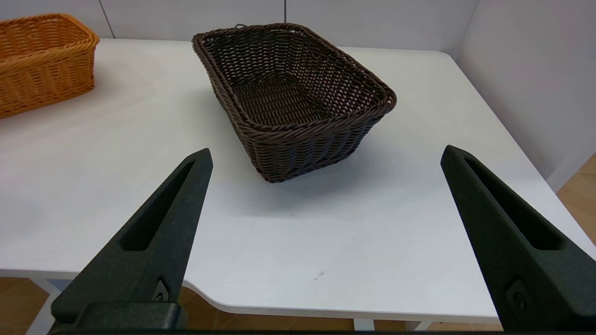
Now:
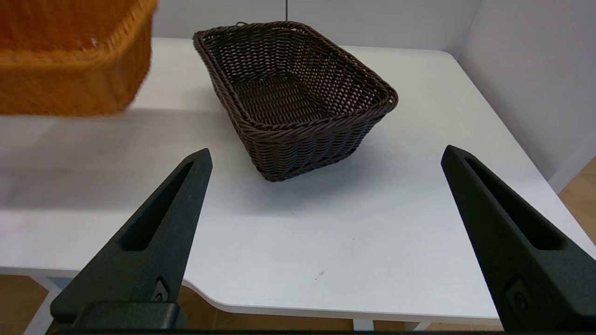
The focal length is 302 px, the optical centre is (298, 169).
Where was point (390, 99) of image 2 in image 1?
[388, 100]
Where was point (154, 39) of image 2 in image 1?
[152, 41]
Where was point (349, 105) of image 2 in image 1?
[348, 106]
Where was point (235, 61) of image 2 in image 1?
[234, 63]
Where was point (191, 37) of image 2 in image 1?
[190, 39]
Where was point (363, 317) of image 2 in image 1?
[364, 317]
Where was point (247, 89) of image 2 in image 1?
[247, 90]
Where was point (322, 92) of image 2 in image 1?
[321, 93]
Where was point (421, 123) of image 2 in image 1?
[420, 123]
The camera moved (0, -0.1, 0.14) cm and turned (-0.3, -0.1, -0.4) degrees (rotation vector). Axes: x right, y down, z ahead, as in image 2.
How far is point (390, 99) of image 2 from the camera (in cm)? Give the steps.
Same point in image 1: (388, 100)
Lens distortion: small
Without the rotation = (388, 100) rotated by (0.3, 0.1, 0.4) degrees = (389, 99)
Shift in x = 389 - 390 = -1 px, too small to triangulate
Estimated depth ≈ 35.7 cm
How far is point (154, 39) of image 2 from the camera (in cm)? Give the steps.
Same point in image 1: (152, 41)
Lens distortion: small
Without the rotation = (152, 41) rotated by (0.3, 0.1, 0.4) degrees = (153, 38)
Shift in x = 153 - 154 = -1 px, too small to triangulate
Estimated depth ≈ 74.6 cm
